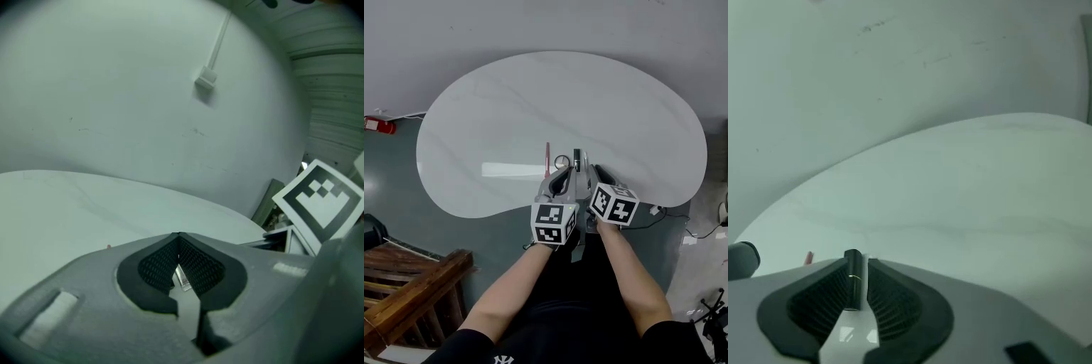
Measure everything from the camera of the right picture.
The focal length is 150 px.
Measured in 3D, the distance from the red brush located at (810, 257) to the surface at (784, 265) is 8cm.
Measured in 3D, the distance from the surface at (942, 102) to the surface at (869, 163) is 29cm.
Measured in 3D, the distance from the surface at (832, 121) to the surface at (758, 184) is 51cm.
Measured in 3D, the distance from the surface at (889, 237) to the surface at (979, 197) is 14cm.
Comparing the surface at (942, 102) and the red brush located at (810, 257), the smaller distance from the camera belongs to the red brush located at (810, 257).
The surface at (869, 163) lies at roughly 39cm from the camera.
